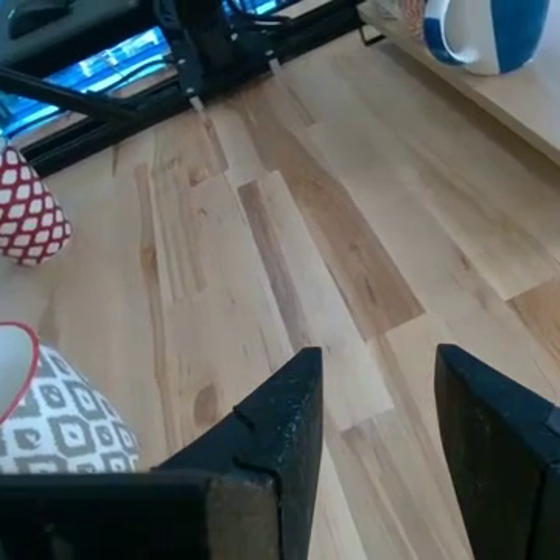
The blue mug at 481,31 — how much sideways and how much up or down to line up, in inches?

3.8 to the right, then 3.8 up

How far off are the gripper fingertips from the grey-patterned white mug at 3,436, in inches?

8.0

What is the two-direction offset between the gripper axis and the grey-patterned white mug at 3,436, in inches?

6.2 to the left, then 3.5 down

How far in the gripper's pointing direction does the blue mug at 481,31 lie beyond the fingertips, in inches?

12.0

